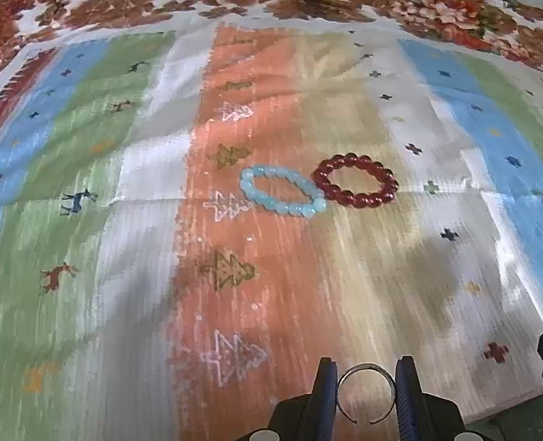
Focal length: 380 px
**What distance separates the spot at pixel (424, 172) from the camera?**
About 35.4 cm

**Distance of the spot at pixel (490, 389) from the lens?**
About 21.1 cm

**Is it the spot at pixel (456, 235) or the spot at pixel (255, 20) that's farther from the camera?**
The spot at pixel (255, 20)

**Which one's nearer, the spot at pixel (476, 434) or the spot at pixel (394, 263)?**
The spot at pixel (476, 434)

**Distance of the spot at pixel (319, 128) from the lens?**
About 39.7 cm

